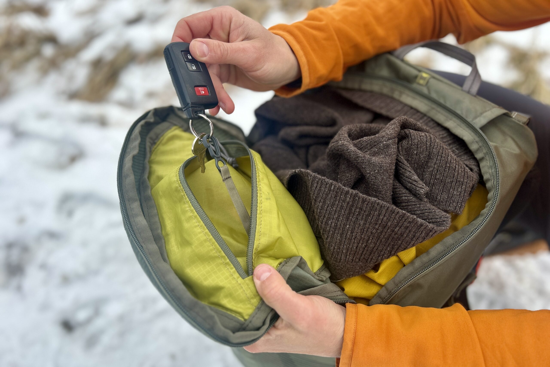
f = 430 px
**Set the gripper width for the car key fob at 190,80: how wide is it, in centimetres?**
roughly 3.8 cm

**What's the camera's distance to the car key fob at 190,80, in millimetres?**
Its depth is about 439 mm.

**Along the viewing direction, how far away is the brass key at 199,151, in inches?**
I'd say 17.2 in.

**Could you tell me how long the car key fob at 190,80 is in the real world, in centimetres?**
My estimate is 7.8 cm.

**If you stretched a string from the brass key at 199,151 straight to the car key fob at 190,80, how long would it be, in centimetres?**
7.3 cm or so.

